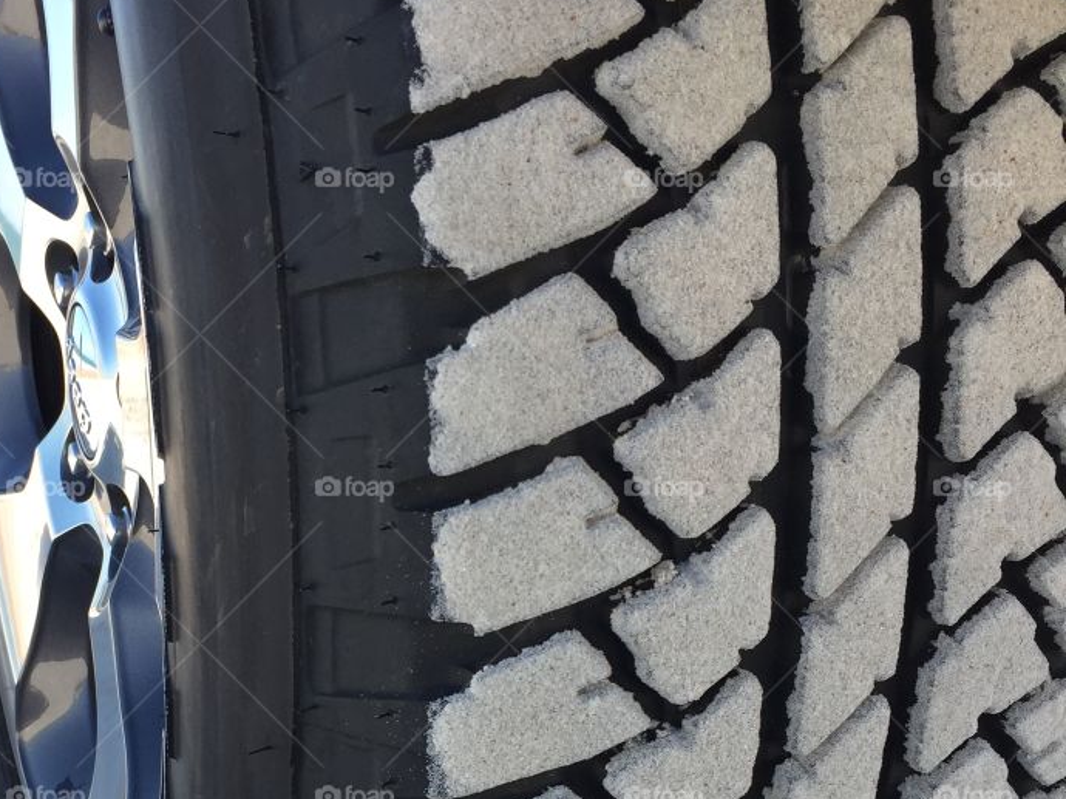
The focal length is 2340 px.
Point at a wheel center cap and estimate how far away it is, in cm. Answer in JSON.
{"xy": [82, 380], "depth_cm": 82.1}
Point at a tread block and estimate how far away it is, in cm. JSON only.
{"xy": [865, 305], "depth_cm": 61.3}
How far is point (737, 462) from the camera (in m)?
0.612
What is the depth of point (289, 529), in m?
0.628
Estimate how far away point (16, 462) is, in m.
0.956
